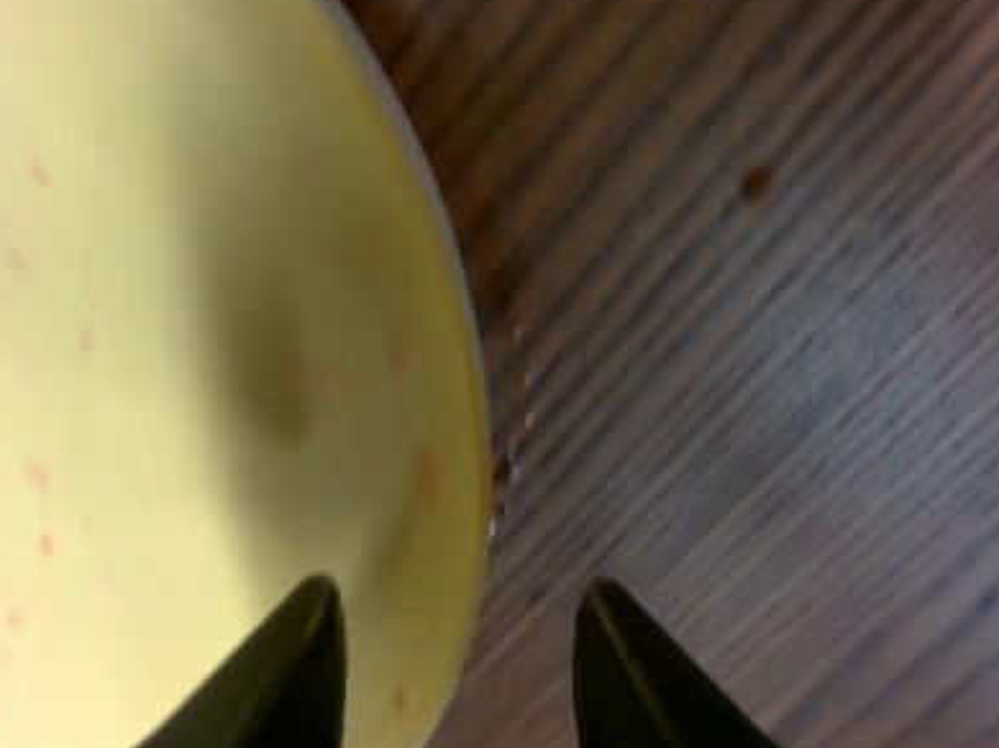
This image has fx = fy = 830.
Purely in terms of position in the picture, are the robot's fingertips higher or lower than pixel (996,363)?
Lower.
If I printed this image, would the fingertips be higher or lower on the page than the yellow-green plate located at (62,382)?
Lower.
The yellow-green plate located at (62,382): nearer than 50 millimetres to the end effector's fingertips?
Nope.
